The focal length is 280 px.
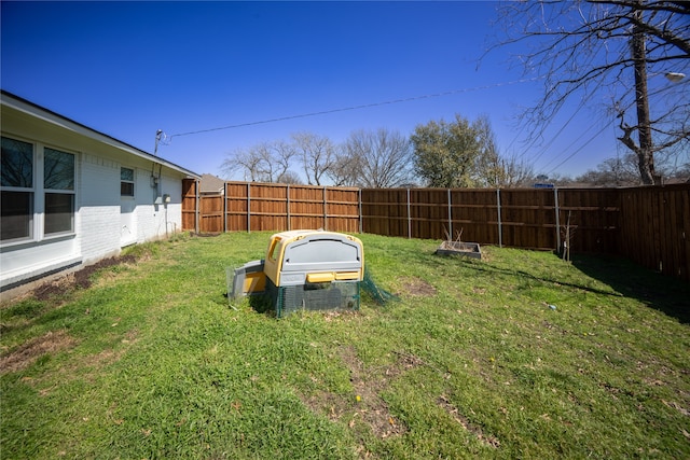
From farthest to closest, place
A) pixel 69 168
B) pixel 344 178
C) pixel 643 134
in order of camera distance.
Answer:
pixel 344 178 > pixel 643 134 > pixel 69 168

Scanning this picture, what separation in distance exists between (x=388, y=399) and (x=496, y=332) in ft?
7.40

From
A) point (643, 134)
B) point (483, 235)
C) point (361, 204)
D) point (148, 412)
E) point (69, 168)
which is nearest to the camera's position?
point (148, 412)

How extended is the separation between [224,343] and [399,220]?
11.0m

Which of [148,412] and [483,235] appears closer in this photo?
[148,412]

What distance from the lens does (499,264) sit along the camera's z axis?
803cm

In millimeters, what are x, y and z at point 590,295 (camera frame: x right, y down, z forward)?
(4914, 1317, 5617)

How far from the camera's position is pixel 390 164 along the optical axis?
32.4 metres

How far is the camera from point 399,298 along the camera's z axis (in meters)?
4.99

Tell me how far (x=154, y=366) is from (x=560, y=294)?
22.5ft

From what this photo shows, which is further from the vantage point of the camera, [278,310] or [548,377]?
[278,310]

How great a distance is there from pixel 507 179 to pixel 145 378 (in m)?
23.8

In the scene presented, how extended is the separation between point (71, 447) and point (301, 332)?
82.5 inches

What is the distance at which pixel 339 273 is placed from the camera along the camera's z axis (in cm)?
414

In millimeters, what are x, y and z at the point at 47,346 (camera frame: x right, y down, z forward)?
(-3333, 1307, 3146)

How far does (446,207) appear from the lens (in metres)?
12.0

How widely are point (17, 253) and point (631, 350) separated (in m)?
9.01

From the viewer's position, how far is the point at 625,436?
2254 mm

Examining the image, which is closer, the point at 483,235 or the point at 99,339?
the point at 99,339

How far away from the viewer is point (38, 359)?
2.90 metres

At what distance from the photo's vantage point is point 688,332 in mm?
4109

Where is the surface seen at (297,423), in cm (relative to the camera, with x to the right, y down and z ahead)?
(-37, 151, 219)

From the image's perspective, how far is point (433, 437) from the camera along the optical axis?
7.02 feet
